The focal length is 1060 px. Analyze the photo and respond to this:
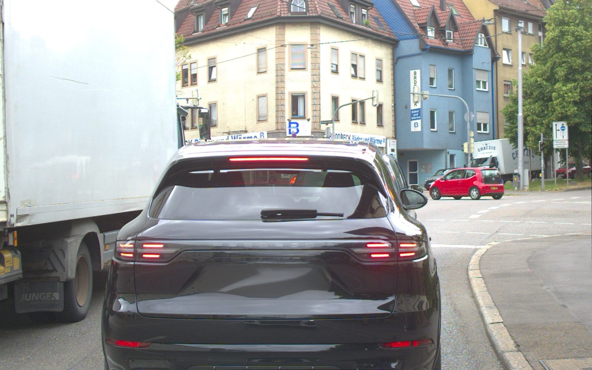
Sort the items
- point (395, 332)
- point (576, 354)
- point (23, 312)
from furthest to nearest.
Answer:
point (23, 312)
point (576, 354)
point (395, 332)

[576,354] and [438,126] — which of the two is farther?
[438,126]

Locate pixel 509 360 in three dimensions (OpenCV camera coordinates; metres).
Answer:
(1.61, 1.33, 7.91)

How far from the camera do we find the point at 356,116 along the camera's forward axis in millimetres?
72365

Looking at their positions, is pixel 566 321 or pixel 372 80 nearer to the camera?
pixel 566 321

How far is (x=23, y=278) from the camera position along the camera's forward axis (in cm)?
897

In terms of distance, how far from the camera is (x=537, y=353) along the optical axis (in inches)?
312

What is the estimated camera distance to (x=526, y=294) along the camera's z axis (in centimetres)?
1105

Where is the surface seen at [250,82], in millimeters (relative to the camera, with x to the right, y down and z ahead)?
(-2997, -6729, 72311)

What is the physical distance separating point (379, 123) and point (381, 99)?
389 inches

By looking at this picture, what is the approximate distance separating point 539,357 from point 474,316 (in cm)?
239

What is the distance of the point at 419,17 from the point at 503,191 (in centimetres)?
3458

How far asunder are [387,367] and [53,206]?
3704mm

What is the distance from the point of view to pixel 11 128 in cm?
740

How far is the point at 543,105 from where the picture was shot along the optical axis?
65163 mm

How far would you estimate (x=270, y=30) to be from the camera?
70.5 metres

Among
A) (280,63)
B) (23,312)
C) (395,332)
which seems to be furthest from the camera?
(280,63)

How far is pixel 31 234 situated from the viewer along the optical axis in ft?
30.0

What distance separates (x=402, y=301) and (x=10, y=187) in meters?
3.18

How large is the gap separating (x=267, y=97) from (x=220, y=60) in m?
6.32

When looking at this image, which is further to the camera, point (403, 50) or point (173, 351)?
point (403, 50)

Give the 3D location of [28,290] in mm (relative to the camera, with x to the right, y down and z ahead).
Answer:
(-2274, 930, 9047)

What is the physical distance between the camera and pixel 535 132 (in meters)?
67.0
